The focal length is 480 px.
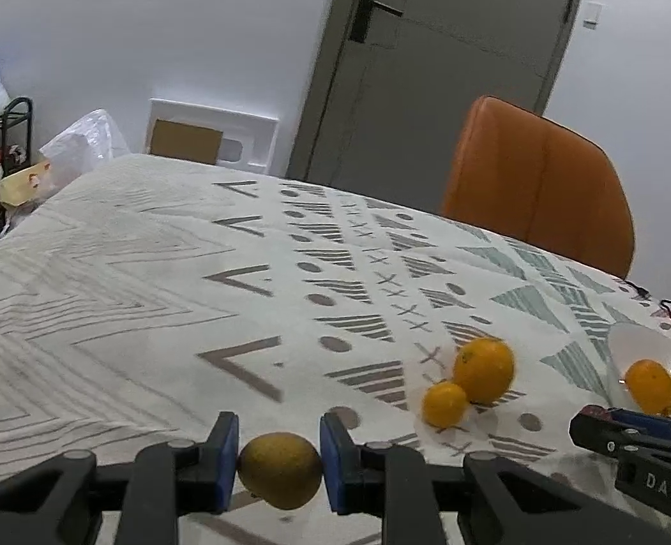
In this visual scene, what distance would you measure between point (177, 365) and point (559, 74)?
6.153 ft

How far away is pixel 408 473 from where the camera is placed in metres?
0.09

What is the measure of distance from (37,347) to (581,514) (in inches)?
9.01

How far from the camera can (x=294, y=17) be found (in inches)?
57.10

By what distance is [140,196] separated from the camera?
375 mm

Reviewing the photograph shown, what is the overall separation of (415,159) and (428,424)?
5.268 feet

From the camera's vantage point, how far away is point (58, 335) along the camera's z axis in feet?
0.68

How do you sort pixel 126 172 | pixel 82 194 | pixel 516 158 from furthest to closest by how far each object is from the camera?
pixel 516 158
pixel 126 172
pixel 82 194

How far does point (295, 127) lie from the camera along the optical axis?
5.376 feet

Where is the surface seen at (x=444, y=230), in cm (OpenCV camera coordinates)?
(11.8, -4.7, 50.5)

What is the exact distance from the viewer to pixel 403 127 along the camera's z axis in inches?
66.16

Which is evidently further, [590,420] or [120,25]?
[120,25]

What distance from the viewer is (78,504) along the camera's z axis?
0.225 feet

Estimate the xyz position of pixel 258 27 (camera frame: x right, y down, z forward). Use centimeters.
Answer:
(-24.1, -84.1, 145.5)

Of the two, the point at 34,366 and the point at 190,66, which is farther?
the point at 190,66

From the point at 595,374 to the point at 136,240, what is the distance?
36.7cm

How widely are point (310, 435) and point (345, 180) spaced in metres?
1.60

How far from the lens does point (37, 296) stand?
227 mm

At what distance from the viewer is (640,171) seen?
1.18m

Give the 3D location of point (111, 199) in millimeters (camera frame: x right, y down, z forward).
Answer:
(-183, -63, 358)

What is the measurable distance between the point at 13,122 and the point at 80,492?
5.799 ft

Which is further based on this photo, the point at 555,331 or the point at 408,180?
the point at 408,180

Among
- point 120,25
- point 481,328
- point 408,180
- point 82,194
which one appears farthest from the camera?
point 408,180
